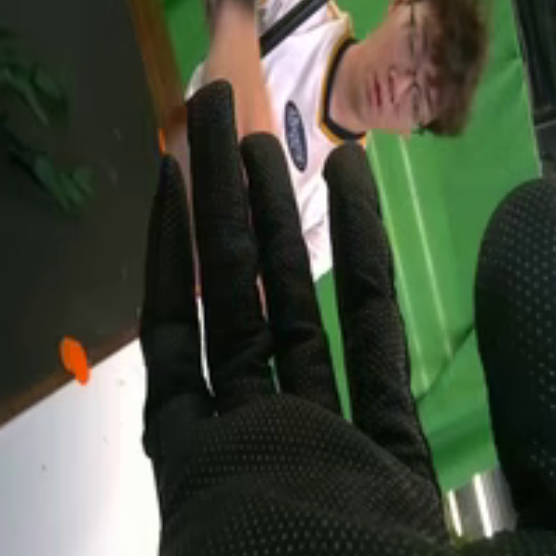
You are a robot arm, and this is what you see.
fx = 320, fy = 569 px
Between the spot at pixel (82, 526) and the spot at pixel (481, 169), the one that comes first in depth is the spot at pixel (82, 526).
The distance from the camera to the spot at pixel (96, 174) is 10.6 inches.
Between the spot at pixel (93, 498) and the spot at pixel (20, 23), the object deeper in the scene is the spot at pixel (20, 23).
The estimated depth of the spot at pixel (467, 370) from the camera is 48.8 inches.
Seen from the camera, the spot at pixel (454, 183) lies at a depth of 48.8 inches.
